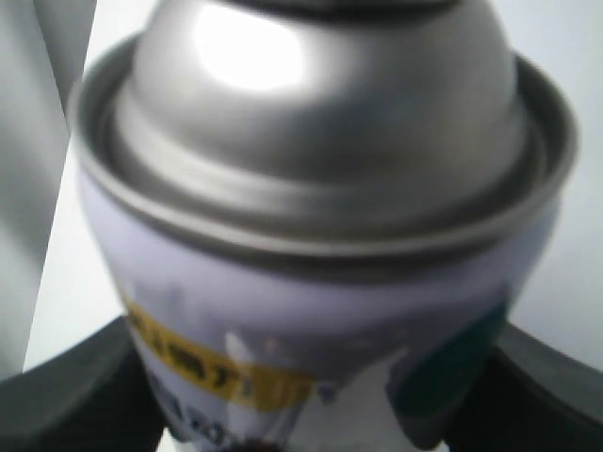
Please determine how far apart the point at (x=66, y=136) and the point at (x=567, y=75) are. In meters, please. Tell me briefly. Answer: The distance from the point at (x=66, y=136) to the point at (x=567, y=75) is 0.642 m.
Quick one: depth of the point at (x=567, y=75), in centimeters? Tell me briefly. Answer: From where the picture was taken, the point at (x=567, y=75) is about 14.9 cm away.
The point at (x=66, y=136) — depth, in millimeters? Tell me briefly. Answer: The z-distance from the camera to the point at (x=66, y=136) is 643 mm.
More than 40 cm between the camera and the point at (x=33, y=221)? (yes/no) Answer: Yes
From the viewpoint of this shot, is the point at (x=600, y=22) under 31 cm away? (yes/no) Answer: Yes
